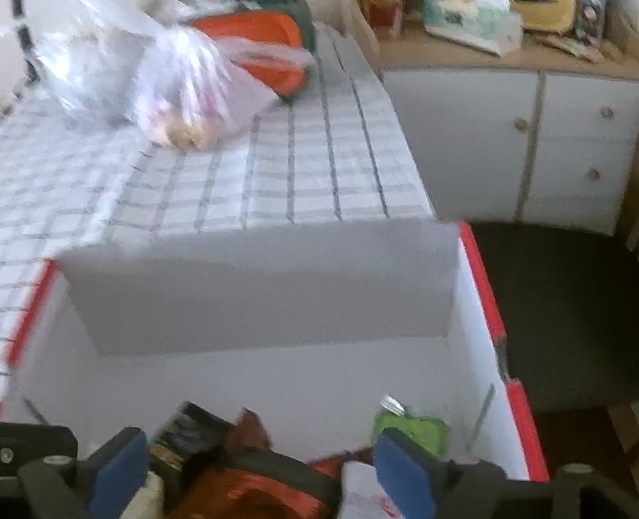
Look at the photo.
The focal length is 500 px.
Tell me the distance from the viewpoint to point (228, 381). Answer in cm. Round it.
Around 36 cm
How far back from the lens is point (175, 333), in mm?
Around 364 mm
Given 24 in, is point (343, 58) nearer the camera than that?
No
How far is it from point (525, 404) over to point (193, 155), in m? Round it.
Around 0.52 m
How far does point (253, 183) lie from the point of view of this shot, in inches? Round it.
Around 22 in
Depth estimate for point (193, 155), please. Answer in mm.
Around 622 mm
